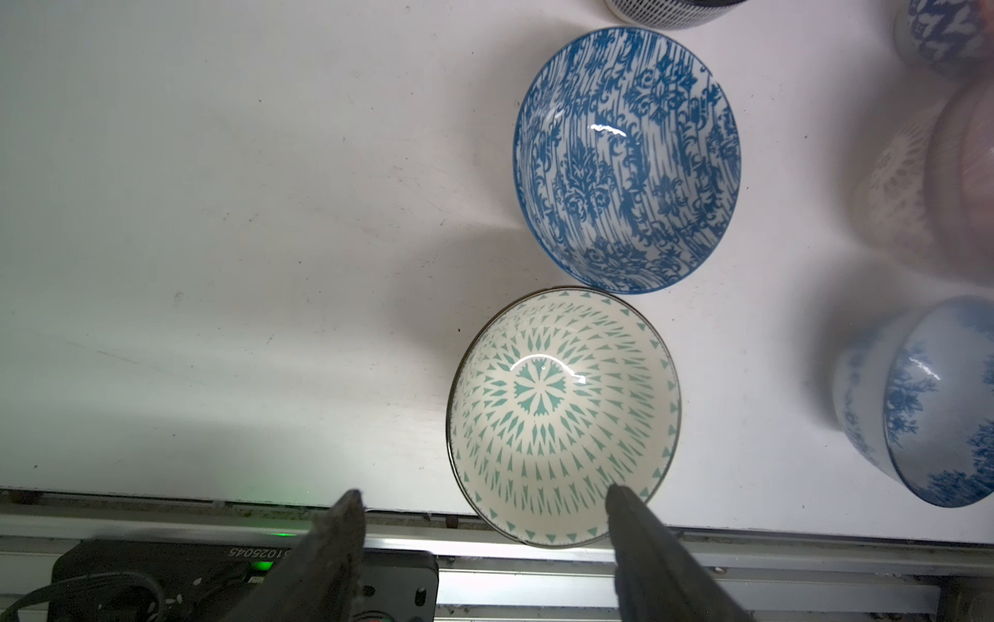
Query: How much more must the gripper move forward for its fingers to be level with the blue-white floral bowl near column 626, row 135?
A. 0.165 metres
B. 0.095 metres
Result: A
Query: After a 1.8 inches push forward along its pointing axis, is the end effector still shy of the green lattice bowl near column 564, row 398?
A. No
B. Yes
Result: B
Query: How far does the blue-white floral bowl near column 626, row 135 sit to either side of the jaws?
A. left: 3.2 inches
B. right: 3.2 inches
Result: B
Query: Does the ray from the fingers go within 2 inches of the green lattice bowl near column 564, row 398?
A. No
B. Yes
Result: A
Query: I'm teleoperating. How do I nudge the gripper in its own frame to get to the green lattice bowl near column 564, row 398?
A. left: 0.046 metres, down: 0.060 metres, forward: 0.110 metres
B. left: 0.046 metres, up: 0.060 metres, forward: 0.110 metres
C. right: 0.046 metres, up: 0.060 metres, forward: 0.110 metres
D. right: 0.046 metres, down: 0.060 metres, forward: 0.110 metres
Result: D
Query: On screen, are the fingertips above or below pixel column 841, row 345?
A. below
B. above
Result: A
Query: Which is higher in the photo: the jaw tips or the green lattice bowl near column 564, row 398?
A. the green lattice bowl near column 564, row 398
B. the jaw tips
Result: A
